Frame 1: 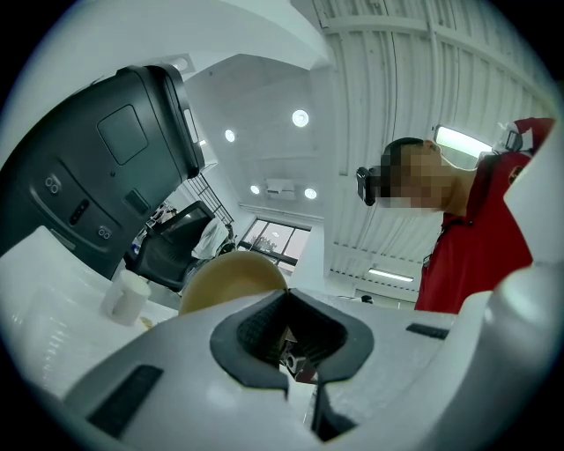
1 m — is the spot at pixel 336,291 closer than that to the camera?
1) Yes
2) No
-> 2
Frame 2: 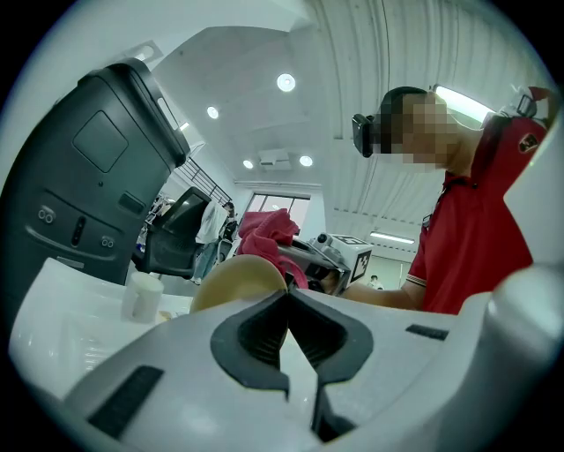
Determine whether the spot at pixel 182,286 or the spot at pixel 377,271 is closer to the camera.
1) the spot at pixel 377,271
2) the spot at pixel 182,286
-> 2
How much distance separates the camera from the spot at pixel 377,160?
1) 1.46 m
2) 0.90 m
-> 1
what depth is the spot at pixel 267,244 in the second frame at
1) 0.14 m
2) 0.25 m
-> 1
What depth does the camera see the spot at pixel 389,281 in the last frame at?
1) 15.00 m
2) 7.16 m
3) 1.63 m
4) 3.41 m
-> 4
